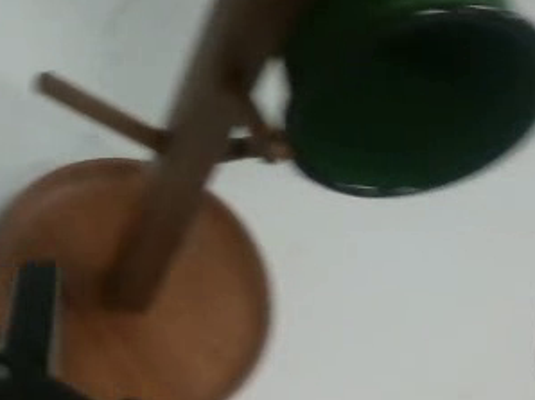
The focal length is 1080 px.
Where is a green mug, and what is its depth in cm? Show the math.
Location: (419, 78)
Edges: (312, 3), (530, 128)
Size in pixels = √((530 - 312)² + (128 - 3)²) = 251 px
True size ≈ 8.7 cm
Distance = focal length · true size / size in pixels = 1080 · 8.7 / 251 = 37.4 cm
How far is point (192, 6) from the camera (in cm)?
69.0
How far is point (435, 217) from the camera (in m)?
0.62
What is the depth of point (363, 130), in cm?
40.0
